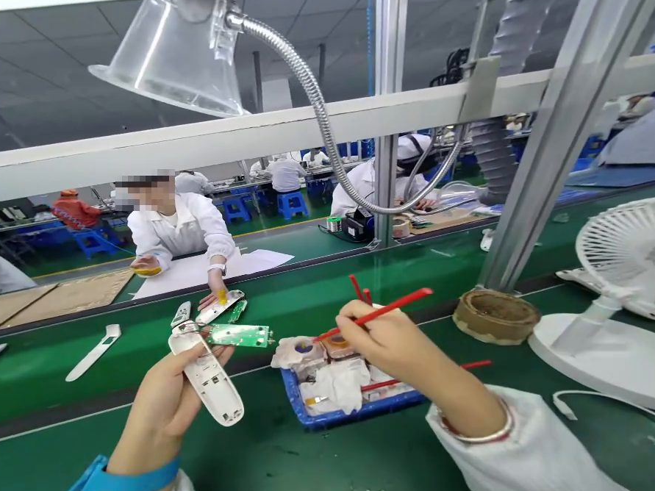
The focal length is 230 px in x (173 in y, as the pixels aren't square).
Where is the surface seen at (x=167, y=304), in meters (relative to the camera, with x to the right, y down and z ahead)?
(-0.475, 0.237, 0.593)

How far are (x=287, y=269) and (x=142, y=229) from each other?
632mm

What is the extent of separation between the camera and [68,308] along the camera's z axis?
561mm

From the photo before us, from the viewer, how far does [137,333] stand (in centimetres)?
48.2

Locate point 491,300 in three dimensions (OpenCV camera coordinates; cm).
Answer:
(30.0, 13.8, 52.2)

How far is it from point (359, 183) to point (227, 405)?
1291 mm

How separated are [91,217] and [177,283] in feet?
11.960

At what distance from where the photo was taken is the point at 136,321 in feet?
1.708

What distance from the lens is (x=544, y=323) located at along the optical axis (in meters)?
0.486

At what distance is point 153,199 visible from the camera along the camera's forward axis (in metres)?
0.706

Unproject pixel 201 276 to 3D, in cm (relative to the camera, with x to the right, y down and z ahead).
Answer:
(-44.4, 14.6, 73.1)

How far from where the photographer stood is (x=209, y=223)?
80.5 centimetres

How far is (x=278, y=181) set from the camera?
371.4 centimetres

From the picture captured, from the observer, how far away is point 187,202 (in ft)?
2.705

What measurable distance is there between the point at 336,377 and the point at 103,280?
98.7 centimetres

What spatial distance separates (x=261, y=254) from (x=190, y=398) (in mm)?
682

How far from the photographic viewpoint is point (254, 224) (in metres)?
4.607
